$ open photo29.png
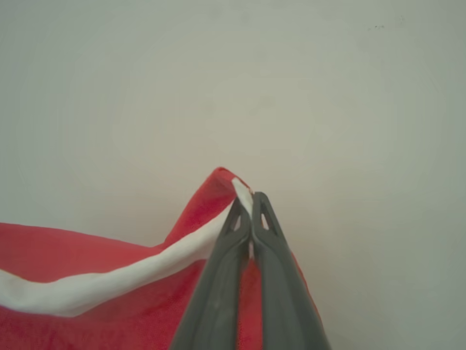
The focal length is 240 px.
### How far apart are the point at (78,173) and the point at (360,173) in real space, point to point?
roughly 13.5 inches

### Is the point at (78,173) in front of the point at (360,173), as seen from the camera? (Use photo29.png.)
No

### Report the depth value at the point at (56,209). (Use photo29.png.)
13.3 inches from the camera.

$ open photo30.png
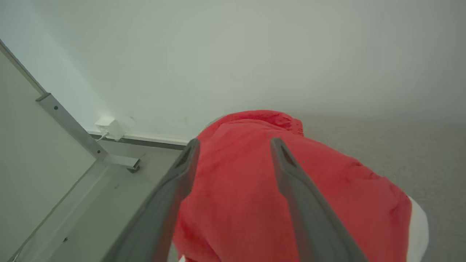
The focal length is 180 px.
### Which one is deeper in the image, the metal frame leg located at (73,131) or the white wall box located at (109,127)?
The white wall box, by depth.

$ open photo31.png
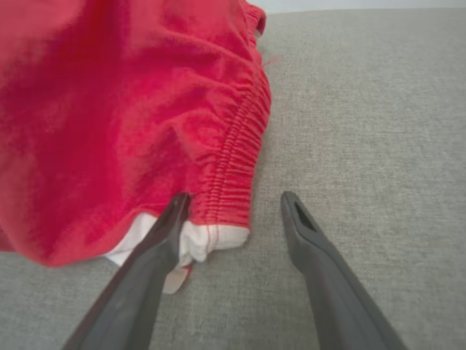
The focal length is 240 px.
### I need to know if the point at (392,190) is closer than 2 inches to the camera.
No

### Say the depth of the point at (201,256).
Roughly 3.8 inches.

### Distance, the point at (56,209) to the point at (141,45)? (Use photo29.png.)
The distance is about 9.4 inches.

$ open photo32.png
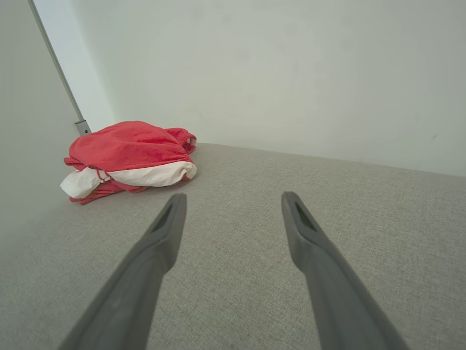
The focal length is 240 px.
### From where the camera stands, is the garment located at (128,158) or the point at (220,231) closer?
The nearer one is the point at (220,231).

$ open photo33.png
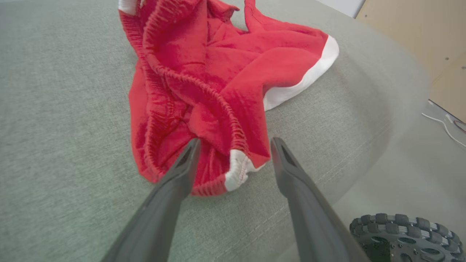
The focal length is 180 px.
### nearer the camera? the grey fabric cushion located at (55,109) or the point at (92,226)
It looks like the point at (92,226) is nearer.

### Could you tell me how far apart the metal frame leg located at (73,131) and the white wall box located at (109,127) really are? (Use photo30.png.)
I get 5.3 inches.

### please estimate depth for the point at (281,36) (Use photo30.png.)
It's about 15.0 inches away.

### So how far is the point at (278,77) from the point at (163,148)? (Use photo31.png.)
Roughly 4.2 inches.

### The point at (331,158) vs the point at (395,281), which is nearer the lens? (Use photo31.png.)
The point at (395,281) is closest.

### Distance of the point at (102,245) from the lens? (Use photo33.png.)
It's 3.7 inches away.

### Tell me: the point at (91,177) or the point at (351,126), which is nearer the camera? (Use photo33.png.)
That's the point at (91,177).

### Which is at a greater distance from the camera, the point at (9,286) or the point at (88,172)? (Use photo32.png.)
That would be the point at (88,172).

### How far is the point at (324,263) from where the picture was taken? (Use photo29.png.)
9.6 inches or so.

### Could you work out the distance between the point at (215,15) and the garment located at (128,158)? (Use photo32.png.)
Roughly 17.6 inches.

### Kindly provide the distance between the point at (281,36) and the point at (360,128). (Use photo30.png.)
Best guess: 9.8 inches.

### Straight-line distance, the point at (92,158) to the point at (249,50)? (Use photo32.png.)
It's about 16.8 inches.

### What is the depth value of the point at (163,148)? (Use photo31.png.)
Depth: 4.2 inches.

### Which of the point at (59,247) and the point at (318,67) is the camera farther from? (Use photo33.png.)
The more distant is the point at (318,67).

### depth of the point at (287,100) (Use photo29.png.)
The camera is 9.9 inches from the point at (287,100).

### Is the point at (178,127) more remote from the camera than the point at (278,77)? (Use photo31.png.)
No

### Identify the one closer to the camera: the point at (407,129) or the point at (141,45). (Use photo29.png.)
The closer one is the point at (407,129).

